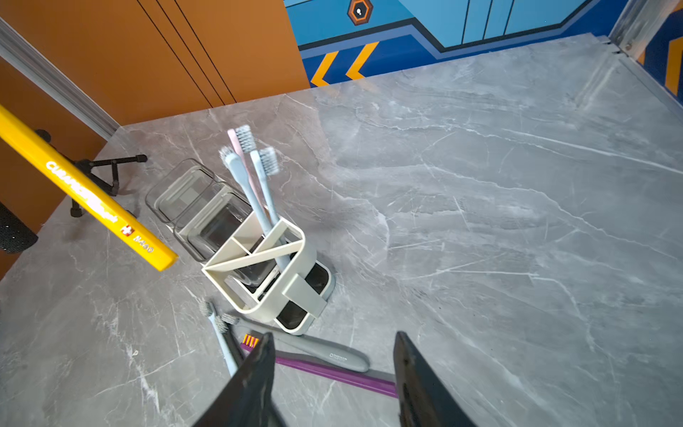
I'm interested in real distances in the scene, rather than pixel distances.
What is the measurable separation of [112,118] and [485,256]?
0.95 metres

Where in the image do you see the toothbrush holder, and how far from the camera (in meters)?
(295, 295), 0.222 meters

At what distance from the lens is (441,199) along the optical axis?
0.33 m

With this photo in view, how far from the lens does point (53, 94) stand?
587 mm

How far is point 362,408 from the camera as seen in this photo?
0.759 ft

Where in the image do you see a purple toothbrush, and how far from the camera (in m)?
(332, 373), 0.245 m

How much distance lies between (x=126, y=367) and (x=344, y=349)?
287mm

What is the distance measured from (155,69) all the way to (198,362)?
602 mm

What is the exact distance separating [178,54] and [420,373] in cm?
68.8

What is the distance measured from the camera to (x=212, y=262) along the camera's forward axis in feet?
0.73

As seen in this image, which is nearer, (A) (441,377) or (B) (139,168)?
(A) (441,377)

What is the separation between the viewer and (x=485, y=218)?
0.978 feet

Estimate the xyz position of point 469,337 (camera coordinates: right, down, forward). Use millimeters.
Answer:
(136, 121, 240)

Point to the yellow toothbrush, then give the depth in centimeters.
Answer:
(93, 195), 14.2 centimeters

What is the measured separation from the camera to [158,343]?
31.5 centimetres

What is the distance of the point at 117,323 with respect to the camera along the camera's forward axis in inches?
13.64

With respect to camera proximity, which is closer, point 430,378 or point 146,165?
point 430,378

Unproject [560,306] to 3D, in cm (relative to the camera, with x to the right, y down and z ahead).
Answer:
(22.3, 9.0, 23.6)

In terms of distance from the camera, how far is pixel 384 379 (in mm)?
239

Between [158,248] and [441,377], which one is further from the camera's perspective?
[441,377]
